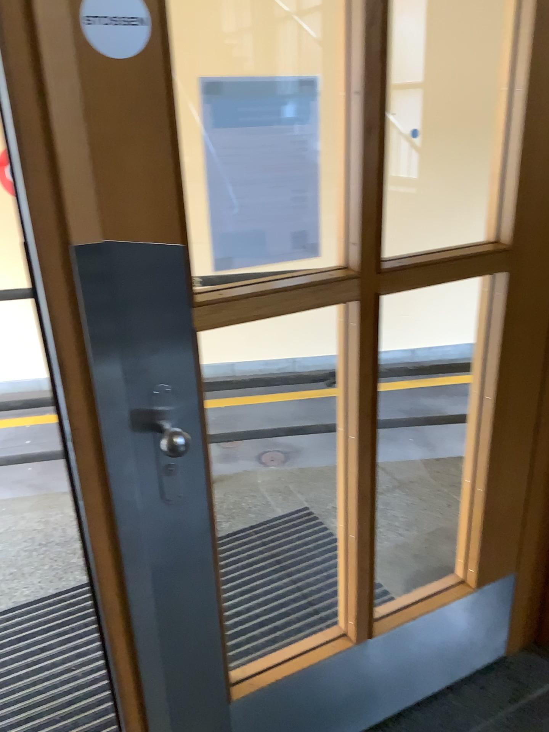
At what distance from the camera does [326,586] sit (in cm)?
207

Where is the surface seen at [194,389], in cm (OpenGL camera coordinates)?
(-13, -5, -104)

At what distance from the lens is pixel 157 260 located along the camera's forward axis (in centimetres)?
95

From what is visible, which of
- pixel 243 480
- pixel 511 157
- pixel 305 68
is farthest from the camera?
pixel 243 480

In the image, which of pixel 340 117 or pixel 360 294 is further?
pixel 360 294

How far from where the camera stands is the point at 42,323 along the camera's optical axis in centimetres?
93

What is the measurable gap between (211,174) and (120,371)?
1.15 feet

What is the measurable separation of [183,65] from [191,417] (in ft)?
1.81

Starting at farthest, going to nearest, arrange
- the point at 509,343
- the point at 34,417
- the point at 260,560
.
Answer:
the point at 34,417 > the point at 260,560 > the point at 509,343

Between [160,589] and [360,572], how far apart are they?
484 mm

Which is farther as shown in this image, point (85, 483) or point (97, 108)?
point (85, 483)

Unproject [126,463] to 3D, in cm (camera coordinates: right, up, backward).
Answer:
(-25, -18, -104)

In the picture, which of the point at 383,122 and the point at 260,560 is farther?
the point at 260,560

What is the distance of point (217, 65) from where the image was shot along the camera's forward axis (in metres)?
0.94

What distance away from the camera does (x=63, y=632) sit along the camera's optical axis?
191 centimetres

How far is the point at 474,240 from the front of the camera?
4.23 ft

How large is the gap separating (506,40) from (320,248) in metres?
0.54

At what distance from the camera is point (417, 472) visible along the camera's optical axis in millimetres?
2721

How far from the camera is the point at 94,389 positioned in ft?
3.20

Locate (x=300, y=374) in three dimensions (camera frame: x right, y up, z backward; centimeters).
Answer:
(11, -7, -257)

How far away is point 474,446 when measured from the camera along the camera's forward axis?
1.48m

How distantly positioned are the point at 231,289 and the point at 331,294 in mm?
188

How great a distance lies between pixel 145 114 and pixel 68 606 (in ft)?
5.52
